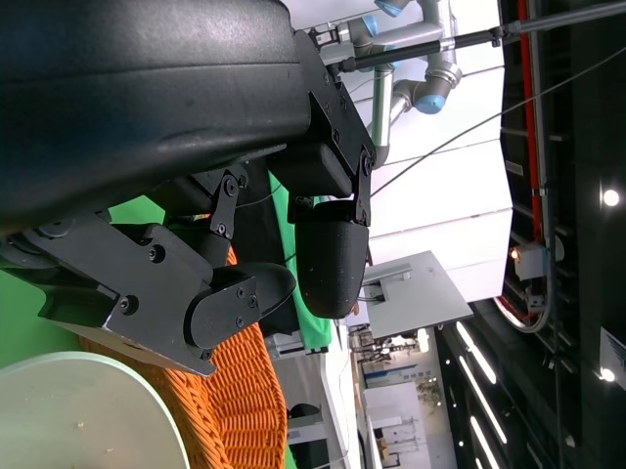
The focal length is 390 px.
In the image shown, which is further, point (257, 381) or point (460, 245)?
point (460, 245)

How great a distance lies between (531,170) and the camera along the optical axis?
12.349ft

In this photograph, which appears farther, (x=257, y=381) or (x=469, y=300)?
(x=469, y=300)

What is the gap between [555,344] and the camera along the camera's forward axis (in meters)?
4.16

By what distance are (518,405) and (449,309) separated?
4540 millimetres

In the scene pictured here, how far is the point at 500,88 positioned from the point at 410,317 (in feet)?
4.05

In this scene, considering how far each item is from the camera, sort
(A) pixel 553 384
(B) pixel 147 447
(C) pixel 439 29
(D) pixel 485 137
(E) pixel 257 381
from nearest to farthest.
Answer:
(B) pixel 147 447 < (E) pixel 257 381 < (C) pixel 439 29 < (D) pixel 485 137 < (A) pixel 553 384

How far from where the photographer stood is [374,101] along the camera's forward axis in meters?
1.41

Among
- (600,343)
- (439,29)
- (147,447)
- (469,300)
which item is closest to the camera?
(147,447)

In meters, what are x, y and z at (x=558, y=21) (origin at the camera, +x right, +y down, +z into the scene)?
(0.510, -0.460, 0.804)

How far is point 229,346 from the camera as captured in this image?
45.4 cm

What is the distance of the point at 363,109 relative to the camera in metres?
1.84

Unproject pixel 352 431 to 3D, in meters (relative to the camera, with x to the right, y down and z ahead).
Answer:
(0.121, 0.730, 1.408)

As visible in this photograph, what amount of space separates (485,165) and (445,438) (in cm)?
424.4

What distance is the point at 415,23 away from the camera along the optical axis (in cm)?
150.7

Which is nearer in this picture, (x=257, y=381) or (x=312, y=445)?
(x=257, y=381)

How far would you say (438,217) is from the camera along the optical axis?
2.03 m

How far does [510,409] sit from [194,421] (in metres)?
5.67

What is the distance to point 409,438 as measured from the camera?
15.850ft

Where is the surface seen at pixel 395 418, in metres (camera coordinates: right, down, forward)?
(0.952, 2.311, 4.768)

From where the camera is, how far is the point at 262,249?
3.117ft

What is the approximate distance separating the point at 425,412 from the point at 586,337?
2.14 metres

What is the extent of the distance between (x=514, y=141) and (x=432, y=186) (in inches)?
102.99
